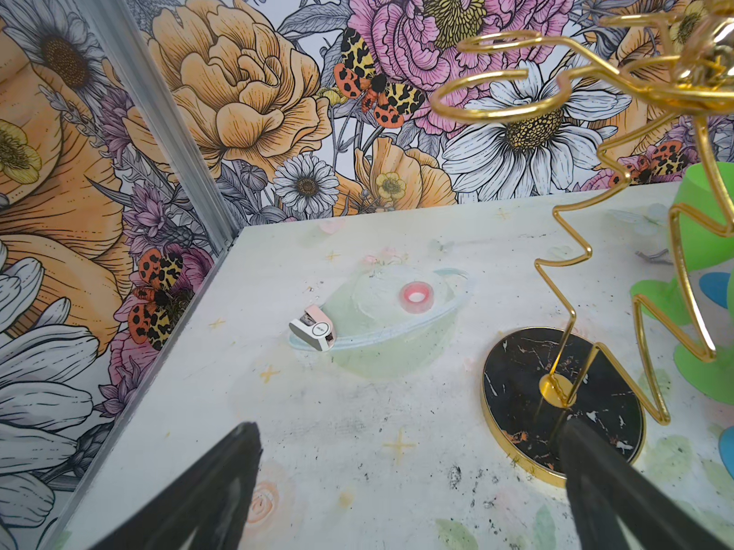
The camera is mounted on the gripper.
Relative to the gripper, how far over to the left or right is the small stapler? Round it. Tell me briefly.
Just about 0.12 m left.
Going 0.38 m along the direction the fingers point: short of the small stapler still? Answer yes or no.
no
